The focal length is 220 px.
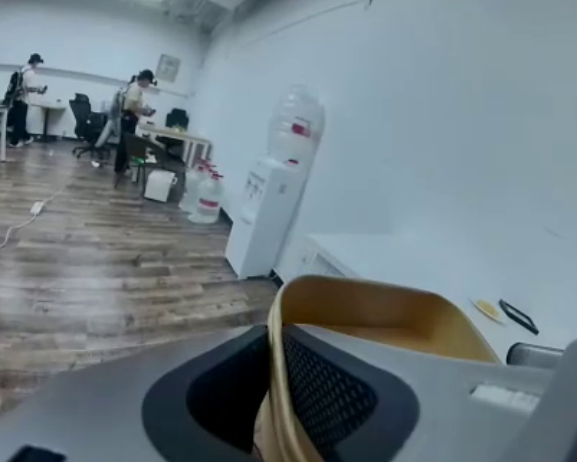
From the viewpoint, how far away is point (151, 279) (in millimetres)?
1216

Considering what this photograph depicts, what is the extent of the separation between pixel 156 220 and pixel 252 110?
149.4 centimetres

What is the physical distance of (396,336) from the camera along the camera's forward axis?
0.528ft

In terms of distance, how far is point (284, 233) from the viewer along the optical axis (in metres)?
1.59

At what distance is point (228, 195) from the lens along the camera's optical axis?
2.40 m

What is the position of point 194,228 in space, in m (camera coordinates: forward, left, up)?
(2.007, 0.909, 0.021)

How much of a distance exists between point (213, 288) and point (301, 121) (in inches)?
48.19

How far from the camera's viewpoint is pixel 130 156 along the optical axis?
2.04m

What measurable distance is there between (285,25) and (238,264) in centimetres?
233.9

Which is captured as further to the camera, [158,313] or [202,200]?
[202,200]

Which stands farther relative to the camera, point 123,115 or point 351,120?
point 123,115

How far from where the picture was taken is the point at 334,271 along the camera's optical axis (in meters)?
0.55

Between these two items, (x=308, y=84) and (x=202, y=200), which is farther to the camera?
(x=202, y=200)

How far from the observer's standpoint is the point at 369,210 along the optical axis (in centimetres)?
111.5

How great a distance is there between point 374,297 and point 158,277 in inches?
57.17

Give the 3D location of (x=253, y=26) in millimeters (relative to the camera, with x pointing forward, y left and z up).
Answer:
(2153, 422, 2688)

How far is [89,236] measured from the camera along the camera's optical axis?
4.202ft

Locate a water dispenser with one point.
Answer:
(284, 183)
